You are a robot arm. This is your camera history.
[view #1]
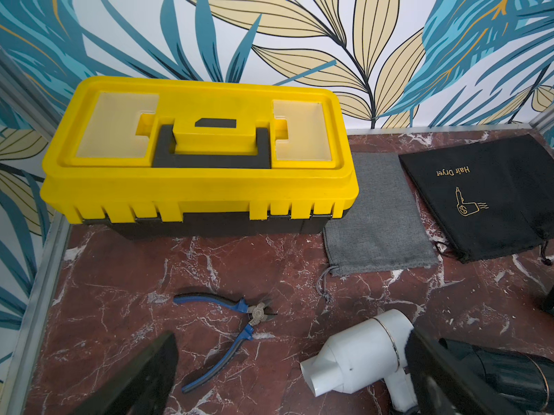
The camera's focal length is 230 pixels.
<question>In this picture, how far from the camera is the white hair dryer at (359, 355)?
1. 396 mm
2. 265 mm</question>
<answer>2</answer>
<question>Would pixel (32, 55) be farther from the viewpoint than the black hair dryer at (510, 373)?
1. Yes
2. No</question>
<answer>1</answer>
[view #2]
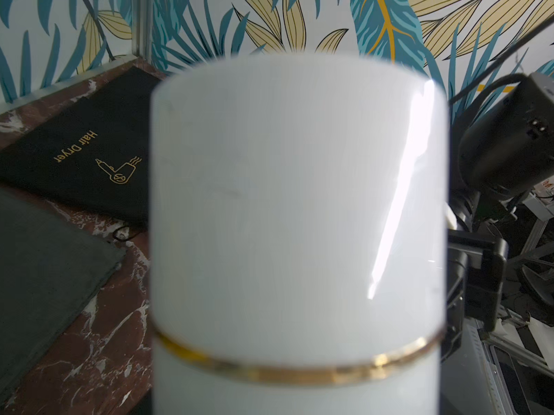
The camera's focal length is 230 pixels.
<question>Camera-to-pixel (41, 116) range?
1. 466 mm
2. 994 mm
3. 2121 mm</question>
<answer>1</answer>
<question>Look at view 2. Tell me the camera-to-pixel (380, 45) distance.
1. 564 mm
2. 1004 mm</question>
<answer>1</answer>
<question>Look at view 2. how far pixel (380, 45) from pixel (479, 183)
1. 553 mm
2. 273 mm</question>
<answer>1</answer>
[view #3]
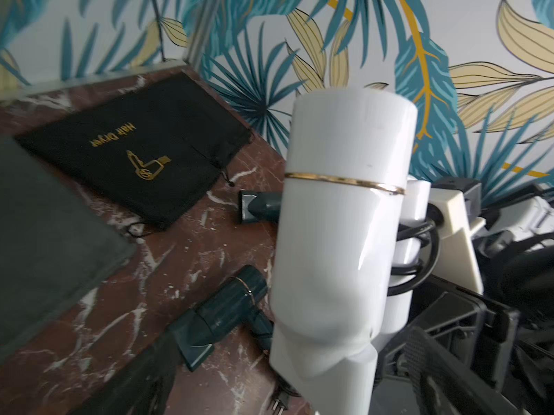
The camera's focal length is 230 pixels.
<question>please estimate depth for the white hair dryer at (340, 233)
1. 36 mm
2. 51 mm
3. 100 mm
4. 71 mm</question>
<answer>3</answer>
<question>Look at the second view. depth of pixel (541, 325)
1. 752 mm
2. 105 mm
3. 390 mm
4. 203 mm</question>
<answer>1</answer>
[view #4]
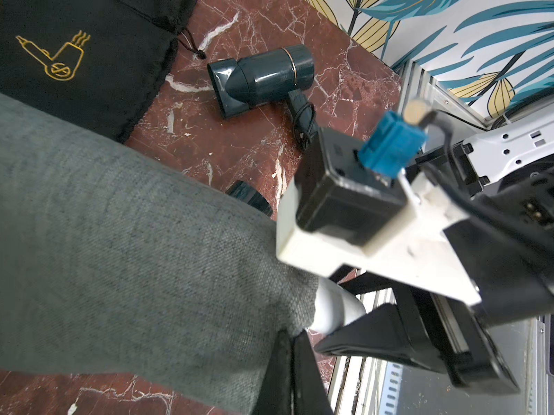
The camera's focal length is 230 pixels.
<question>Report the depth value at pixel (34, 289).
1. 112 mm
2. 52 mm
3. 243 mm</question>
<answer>1</answer>
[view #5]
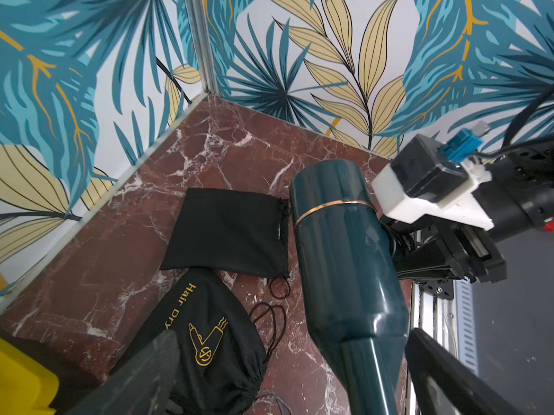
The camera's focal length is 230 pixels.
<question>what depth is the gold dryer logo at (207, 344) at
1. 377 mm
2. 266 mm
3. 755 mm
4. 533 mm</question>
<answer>1</answer>
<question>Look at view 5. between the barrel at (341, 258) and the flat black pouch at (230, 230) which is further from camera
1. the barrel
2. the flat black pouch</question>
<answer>2</answer>
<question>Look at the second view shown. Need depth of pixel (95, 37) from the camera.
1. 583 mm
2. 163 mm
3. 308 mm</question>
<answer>1</answer>
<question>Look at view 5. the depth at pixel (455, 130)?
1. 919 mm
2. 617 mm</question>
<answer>2</answer>
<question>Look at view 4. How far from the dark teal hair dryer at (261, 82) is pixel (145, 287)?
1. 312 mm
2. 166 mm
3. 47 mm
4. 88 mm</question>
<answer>1</answer>
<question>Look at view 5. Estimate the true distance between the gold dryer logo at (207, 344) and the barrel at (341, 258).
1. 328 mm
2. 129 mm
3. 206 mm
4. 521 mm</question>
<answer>1</answer>
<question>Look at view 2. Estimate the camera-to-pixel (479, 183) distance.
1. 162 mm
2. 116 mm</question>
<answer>1</answer>
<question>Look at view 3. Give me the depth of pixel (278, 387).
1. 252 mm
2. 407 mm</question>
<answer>2</answer>
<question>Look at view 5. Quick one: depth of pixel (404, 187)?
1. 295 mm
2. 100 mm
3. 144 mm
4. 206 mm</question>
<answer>3</answer>
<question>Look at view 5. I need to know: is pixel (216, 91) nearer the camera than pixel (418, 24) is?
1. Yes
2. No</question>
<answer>2</answer>
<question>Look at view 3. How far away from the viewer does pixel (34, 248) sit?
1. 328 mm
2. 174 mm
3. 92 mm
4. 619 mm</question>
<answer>1</answer>
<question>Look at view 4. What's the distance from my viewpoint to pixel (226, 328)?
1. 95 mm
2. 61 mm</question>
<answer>1</answer>
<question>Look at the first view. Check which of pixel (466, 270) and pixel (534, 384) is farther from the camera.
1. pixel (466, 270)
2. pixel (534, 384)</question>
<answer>1</answer>
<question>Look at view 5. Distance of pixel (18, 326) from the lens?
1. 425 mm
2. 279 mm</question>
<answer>1</answer>
